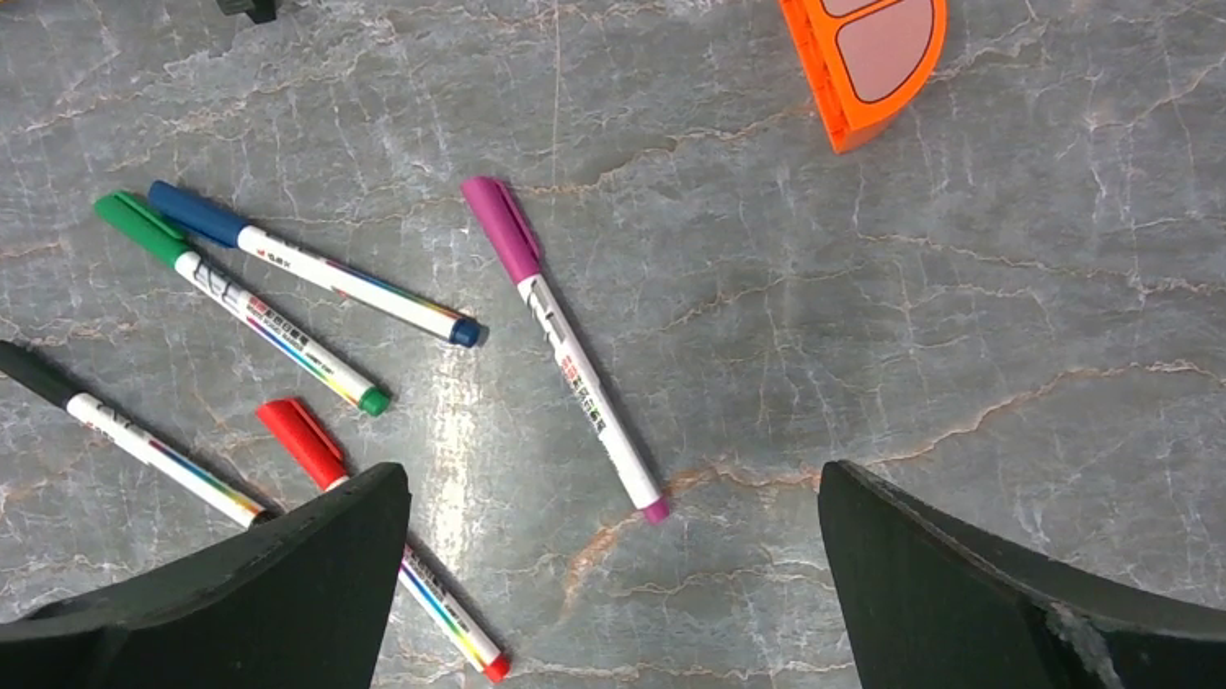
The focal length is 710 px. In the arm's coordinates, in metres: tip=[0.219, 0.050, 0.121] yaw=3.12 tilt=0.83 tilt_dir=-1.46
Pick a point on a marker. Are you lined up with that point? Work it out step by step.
Marker: at (487, 191)
Where the gripper would land if it went straight down: (662, 421)
Gap right in the image ≈ -0.062 m
Gap up in the image ≈ 0.083 m
Image right, in the arm's axes = (cos(yaw), sin(yaw)) = (cos(3.12), sin(3.12)) = (-1.000, 0.022)
Image up, in the arm's axes = (-sin(yaw), cos(yaw)) = (-0.022, -1.000)
Move = gap right · image right + gap up · image up = -0.062 · (-1.000, 0.022) + 0.083 · (-0.022, -1.000) = (0.060, -0.084) m
New position = tip + move = (0.219, 0.050) + (0.060, -0.084) = (0.279, -0.034) m
Distance to move = √(0.060² + (-0.084)²) = 0.103 m
Lined up (within 0.02 m)? 0.103 ≥ 0.02, so no
